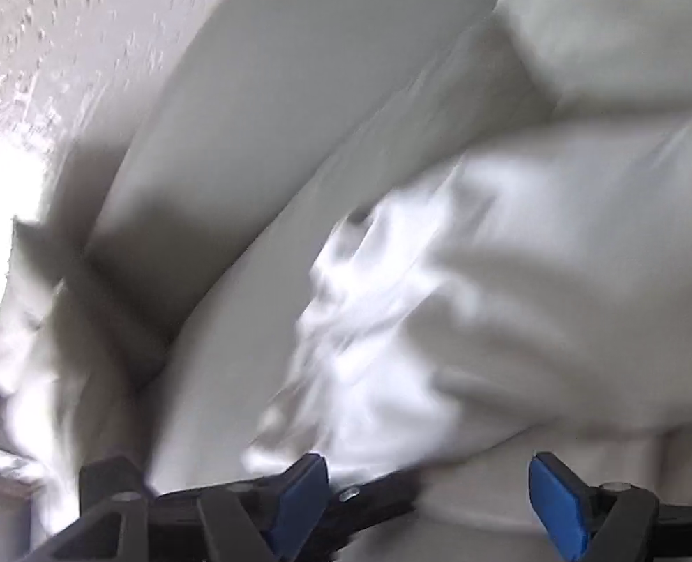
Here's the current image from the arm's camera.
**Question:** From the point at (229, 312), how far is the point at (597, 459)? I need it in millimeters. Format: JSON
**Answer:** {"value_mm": 595}

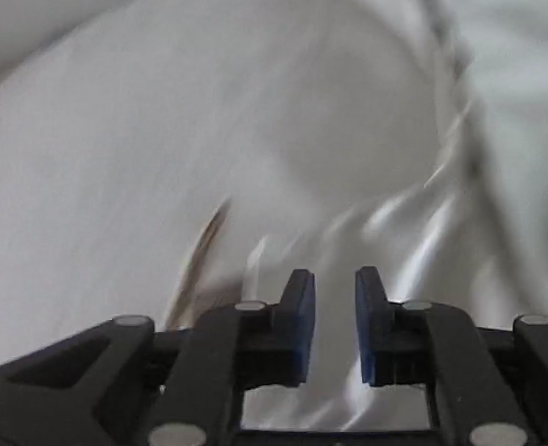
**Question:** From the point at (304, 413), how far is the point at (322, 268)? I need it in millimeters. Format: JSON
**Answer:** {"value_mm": 57}

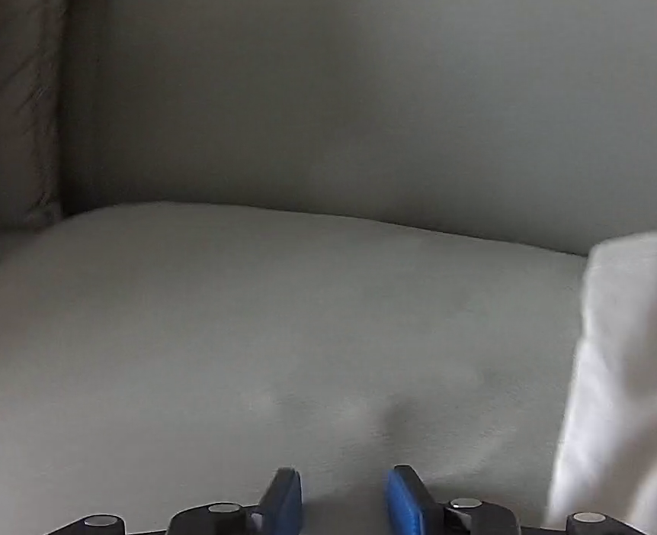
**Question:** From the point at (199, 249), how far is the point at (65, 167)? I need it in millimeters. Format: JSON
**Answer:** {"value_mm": 273}

